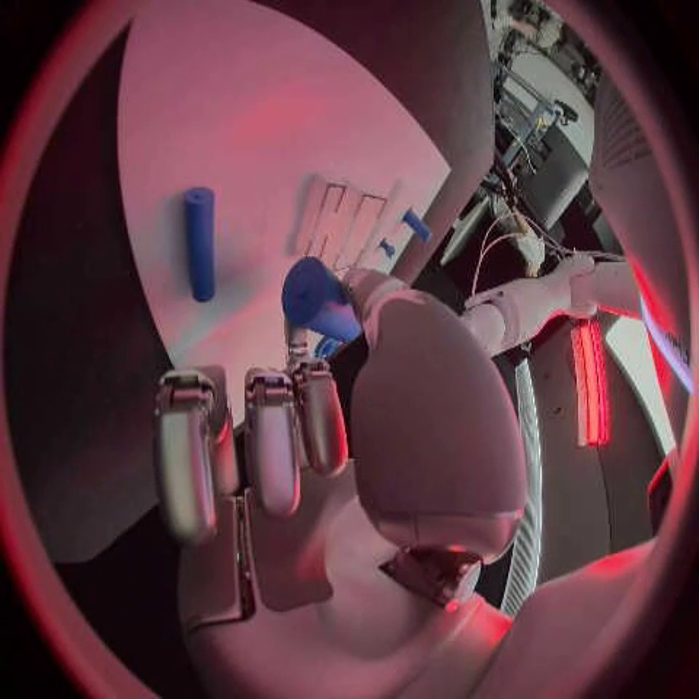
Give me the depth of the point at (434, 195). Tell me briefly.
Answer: Somewhere near 27 centimetres.
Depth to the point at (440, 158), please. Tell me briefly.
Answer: Around 20 centimetres.
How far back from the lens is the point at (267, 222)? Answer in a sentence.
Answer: The point at (267, 222) sits about 11 centimetres away.
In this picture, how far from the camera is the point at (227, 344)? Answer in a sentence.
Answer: I'd estimate 16 centimetres.
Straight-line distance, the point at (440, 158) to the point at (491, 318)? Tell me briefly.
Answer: approx 25 centimetres
